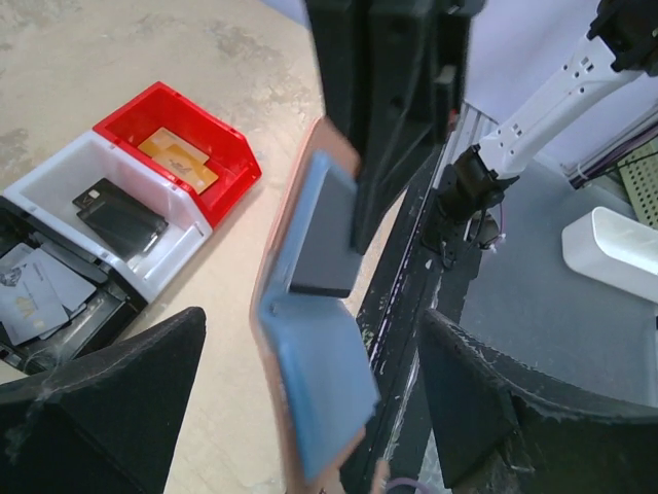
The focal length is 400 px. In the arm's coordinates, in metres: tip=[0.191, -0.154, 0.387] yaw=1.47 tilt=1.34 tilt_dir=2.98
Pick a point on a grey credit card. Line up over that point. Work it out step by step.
Grey credit card: at (31, 306)
Where the gripper would land: (300, 332)
Gap right in the image ~ -0.234 m
Gap up in the image ~ 0.108 m
Image right, in the arm's axes = (cos(yaw), sin(yaw)) = (cos(1.47), sin(1.47)) = (0.101, 0.995)
Image up, in the arm's axes = (-sin(yaw), cos(yaw)) = (-0.995, 0.101)
Move = gap right * image right + gap up * image up = -0.234 * (0.101, 0.995) + 0.108 * (-0.995, 0.101) = (-0.131, -0.222) m
Goal = tip + move = (0.191, -0.154) + (-0.131, -0.222) = (0.060, -0.376) m
Length of the move = sqrt((-0.131)**2 + (-0.222)**2) = 0.258 m
Lined up already (within 0.02 m)? 0.258 >= 0.02, so no
